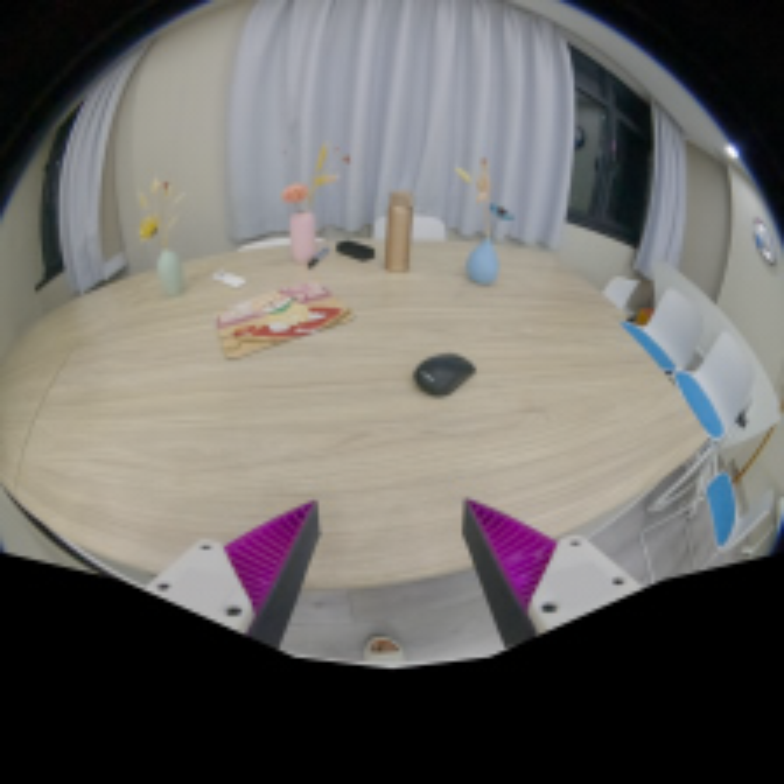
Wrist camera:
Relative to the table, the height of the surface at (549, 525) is 0 millimeters.
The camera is 307 millimeters above the table.
